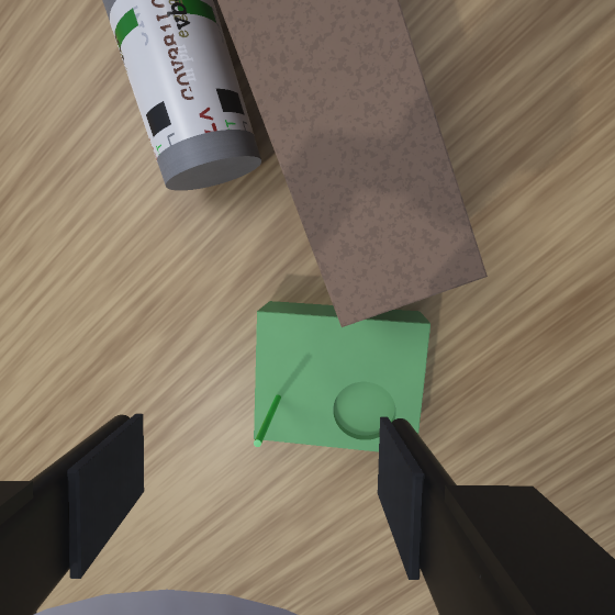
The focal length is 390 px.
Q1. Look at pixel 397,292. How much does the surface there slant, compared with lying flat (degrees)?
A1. 0

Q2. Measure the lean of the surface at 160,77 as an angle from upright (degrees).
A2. 84

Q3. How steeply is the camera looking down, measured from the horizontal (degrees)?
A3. 78

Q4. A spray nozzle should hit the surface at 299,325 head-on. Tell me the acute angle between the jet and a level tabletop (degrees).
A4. 90

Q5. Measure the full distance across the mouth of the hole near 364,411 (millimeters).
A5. 40

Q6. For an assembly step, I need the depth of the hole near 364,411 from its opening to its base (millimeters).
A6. 6

